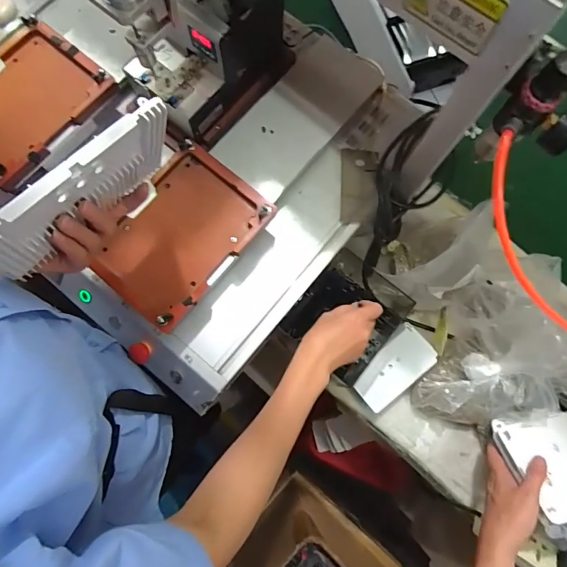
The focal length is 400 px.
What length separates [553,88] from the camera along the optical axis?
0.344 m

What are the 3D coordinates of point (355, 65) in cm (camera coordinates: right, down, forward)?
(11.4, -34.3, 63.1)

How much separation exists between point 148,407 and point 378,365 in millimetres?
364

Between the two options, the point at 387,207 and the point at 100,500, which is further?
the point at 387,207

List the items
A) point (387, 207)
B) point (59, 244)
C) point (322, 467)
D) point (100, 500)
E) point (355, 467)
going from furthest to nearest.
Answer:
1. point (322, 467)
2. point (355, 467)
3. point (387, 207)
4. point (100, 500)
5. point (59, 244)

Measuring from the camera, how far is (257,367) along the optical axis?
0.953 m

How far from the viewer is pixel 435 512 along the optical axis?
1178mm

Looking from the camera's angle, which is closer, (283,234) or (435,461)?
(283,234)

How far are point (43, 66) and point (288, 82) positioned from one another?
1.173ft

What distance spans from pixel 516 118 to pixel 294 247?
0.315 metres

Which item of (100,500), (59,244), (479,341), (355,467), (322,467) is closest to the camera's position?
(59,244)

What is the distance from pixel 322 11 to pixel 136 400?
79.3cm

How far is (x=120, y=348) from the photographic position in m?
0.565

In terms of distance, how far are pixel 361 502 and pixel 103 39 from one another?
4.342 feet

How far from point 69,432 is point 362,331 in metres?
0.358

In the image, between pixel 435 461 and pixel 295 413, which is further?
pixel 435 461

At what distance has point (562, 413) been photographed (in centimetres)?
60.7

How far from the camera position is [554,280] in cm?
64.3

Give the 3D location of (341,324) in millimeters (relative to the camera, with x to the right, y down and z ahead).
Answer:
(75, 53, 518)

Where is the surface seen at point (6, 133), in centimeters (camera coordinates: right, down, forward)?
(-38.7, -21.0, 56.0)

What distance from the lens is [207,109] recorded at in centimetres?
57.5

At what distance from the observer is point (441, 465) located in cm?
67.1

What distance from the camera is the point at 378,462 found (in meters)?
0.964
